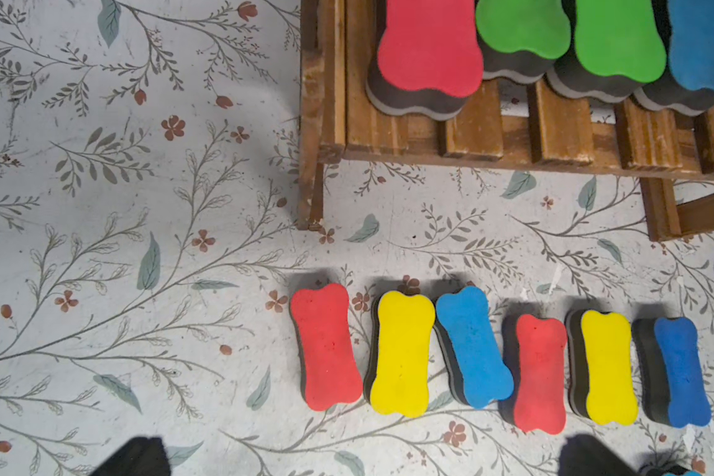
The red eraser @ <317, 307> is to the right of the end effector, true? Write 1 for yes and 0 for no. 0
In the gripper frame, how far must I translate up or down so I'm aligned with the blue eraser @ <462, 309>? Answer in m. down 0.089
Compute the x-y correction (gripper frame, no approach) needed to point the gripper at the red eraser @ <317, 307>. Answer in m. left 0.024, down 0.077
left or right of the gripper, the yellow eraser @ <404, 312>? right
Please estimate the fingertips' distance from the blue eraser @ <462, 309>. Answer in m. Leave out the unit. 0.199
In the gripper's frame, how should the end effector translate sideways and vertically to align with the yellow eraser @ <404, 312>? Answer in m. right 0.032, down 0.086
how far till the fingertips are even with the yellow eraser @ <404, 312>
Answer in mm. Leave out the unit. 157
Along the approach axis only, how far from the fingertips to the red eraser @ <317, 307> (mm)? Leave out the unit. 150
